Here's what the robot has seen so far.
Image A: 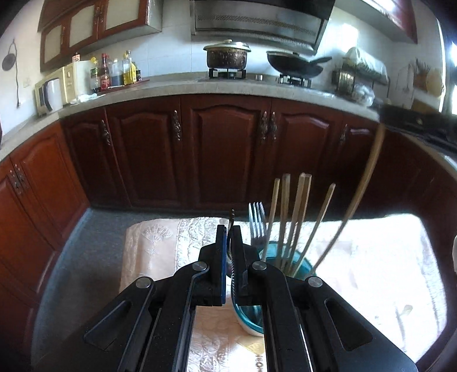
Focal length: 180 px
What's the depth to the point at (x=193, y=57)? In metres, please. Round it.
1.01m.

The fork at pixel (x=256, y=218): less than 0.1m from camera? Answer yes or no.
No.

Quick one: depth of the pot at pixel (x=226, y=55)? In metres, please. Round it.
0.72m.

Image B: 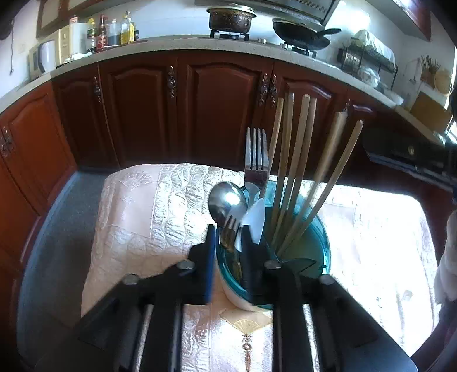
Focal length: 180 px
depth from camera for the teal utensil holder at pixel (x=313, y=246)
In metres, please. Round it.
0.17m.

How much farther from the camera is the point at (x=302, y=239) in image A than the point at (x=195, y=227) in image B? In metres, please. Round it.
0.07m.

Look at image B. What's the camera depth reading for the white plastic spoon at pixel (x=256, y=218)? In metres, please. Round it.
0.16m.

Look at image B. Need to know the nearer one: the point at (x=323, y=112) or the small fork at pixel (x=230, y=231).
The small fork at pixel (x=230, y=231).

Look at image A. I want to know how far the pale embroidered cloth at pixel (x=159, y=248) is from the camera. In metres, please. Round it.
0.31m.

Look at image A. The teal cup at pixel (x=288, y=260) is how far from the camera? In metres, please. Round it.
0.22m.

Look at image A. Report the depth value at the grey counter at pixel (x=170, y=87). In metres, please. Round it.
0.65m.

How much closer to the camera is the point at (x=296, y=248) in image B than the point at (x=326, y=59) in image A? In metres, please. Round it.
0.36m.

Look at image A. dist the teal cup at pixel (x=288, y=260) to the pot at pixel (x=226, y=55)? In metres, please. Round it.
0.89m.

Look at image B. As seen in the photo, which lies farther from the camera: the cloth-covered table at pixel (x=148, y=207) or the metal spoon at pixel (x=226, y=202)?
The cloth-covered table.

